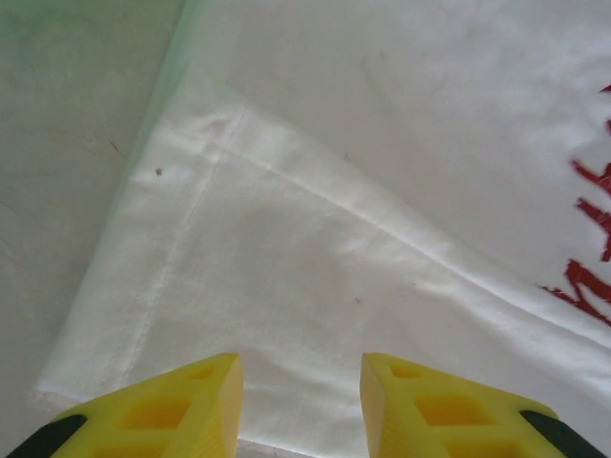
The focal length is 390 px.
I'm trying to figure out if the surface at [37, 27] or the surface at [607, 287] is closer to the camera. Which?
The surface at [37, 27].
Depth of the surface at [172, 189] from the viewer?
13.4 cm.
Depth reading at the surface at [267, 171]?
14.2 cm.
What's the depth to the surface at [528, 111]?
16.8 cm.
is the camera less than 10 cm away from the surface at [578, 192]
Return a boolean.
False
From the surface at [172, 189], how far is the surface at [578, 192]?
17.8 cm.
distance from camera to the surface at [369, 155]?
15.1 cm.
how far the surface at [528, 111] from the surface at [37, 27]
18.9 cm.
